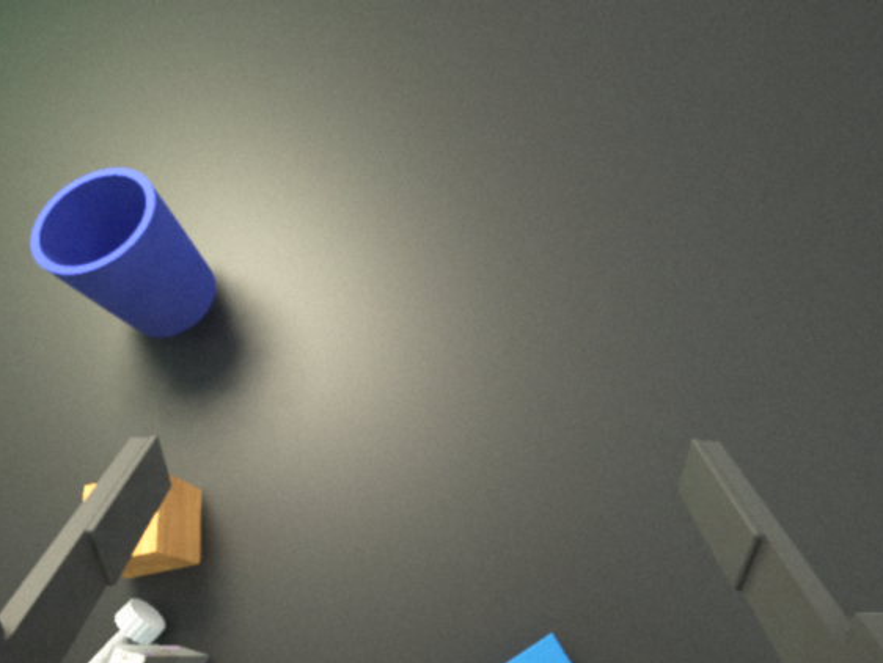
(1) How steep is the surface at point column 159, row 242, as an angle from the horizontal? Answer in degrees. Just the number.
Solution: 87
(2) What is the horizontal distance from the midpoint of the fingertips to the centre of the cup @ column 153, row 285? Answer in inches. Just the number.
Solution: 9.2
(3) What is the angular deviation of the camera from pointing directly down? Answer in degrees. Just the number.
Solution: 31
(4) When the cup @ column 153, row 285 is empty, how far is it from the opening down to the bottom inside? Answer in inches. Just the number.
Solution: 2.4
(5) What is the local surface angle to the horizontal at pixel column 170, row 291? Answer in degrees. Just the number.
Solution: 85
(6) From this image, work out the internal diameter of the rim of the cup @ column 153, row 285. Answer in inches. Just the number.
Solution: 2.2
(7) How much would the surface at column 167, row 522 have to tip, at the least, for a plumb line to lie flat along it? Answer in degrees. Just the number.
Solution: 0
